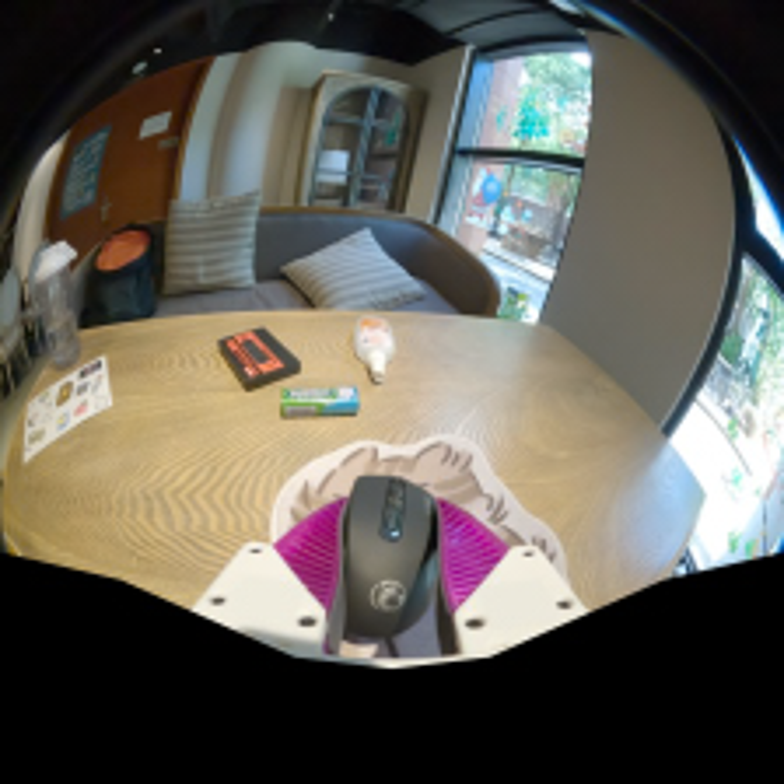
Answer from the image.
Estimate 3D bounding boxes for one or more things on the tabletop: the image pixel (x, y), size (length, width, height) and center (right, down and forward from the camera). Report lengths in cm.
- green blue box: [292, 400]; [8.9, 2.5, 2.2]; [-8.0, 1.3, 33.4] cm

